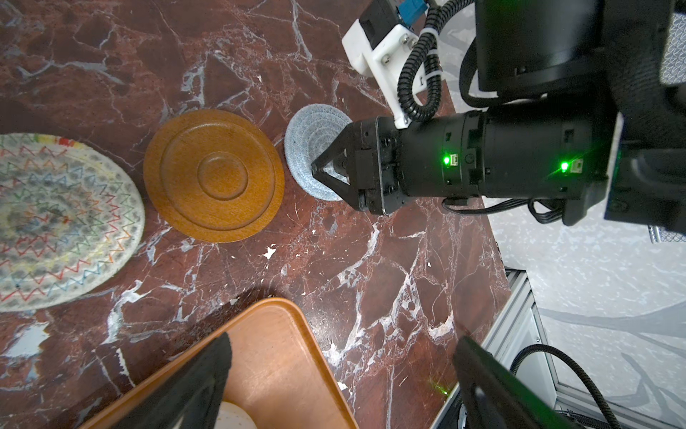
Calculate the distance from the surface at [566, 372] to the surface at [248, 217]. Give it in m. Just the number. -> 0.763
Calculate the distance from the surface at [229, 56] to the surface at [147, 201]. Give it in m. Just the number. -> 0.147
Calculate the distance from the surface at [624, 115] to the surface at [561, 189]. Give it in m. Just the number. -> 0.042
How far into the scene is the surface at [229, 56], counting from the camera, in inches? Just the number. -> 9.2
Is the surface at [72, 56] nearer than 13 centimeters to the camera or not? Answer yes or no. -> No
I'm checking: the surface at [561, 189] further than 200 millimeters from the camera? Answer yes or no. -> No
